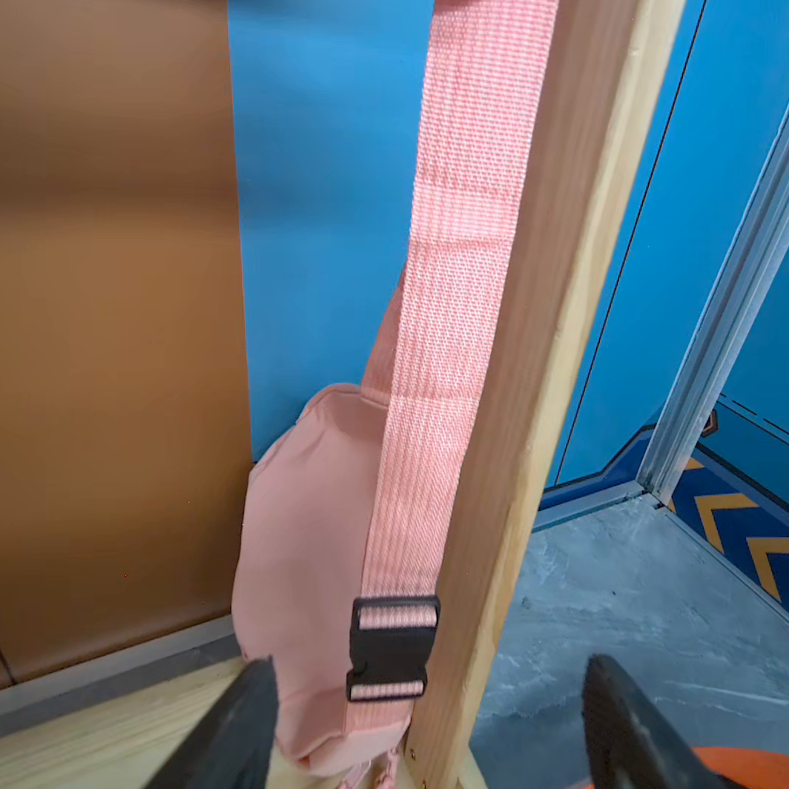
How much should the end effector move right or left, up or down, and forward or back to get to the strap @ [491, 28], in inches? Right: 0.7 inches / up: 4.5 inches / forward: 4.7 inches
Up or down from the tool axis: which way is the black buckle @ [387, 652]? Down
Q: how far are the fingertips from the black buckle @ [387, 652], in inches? 6.6 inches
